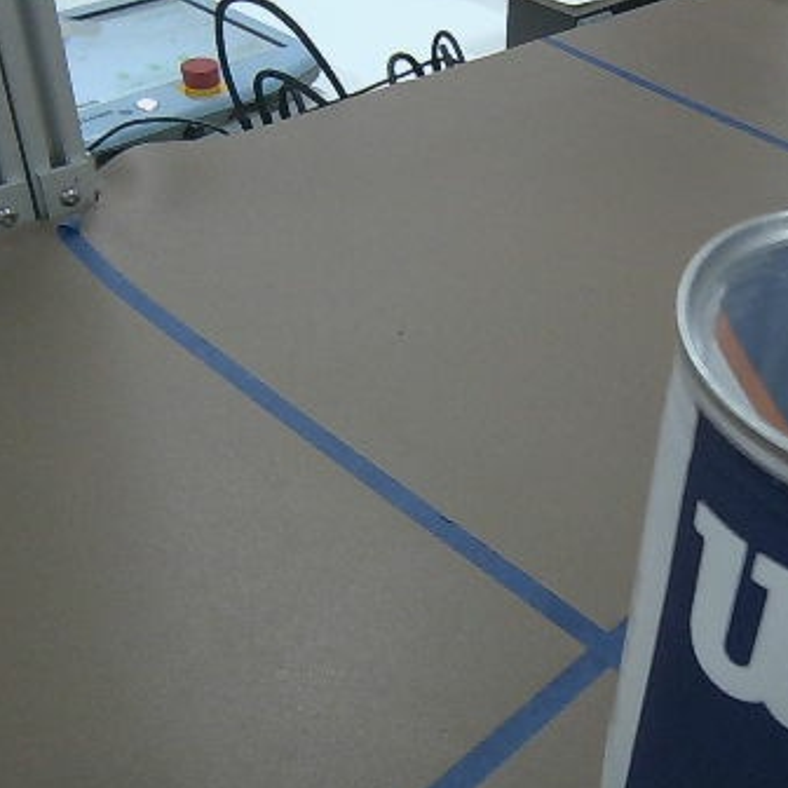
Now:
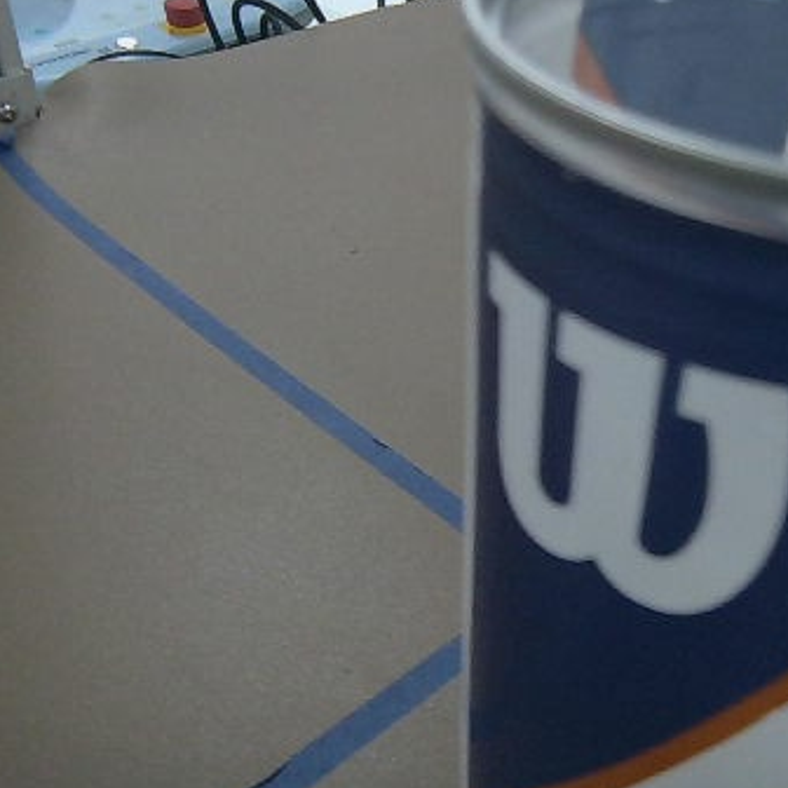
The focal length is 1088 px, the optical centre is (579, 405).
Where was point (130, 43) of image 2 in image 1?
[149, 104]
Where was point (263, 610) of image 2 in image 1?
[364, 676]
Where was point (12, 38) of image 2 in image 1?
[76, 127]
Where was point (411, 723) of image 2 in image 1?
[503, 775]
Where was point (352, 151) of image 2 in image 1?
[390, 232]
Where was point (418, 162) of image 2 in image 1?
[451, 243]
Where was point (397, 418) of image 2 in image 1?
[459, 495]
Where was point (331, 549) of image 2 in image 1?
[416, 619]
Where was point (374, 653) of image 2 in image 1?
[464, 713]
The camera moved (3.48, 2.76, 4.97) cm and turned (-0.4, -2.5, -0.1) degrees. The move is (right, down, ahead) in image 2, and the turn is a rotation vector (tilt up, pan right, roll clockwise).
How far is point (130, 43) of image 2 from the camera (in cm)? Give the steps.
In image 1: (149, 104)
Lens distortion: small
Corrected for the turn = (149, 104) rotated by (0.4, 2.5, 0.1) degrees = (203, 100)
Parallax in x = 203 - 130 = 73 px
Pixels from centre = 203 - 579 = -376 px
Depth = (focal length * move right - pixels from centre * move ahead) / parallax = (1088 * 3.48 - (-376) * 4.97) / 73 = (3786.24 - (-1868.72)) / 73 = 5654.96 / 73 = 77.5 cm
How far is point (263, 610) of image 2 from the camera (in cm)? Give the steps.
In image 1: (364, 676)
Lens distortion: small
Corrected for the turn = (364, 676) rotated by (0.4, 2.5, 0.1) degrees = (413, 666)
Parallax in x = 413 - 263 = 150 px
Pixels from centre = 413 - 579 = -166 px
Depth = (focal length * move right - pixels from centre * move ahead) / parallax = (1088 * 3.48 - (-166) * 4.97) / 150 = (3786.24 - (-825.02)) / 150 = 4611.26 / 150 = 30.7 cm
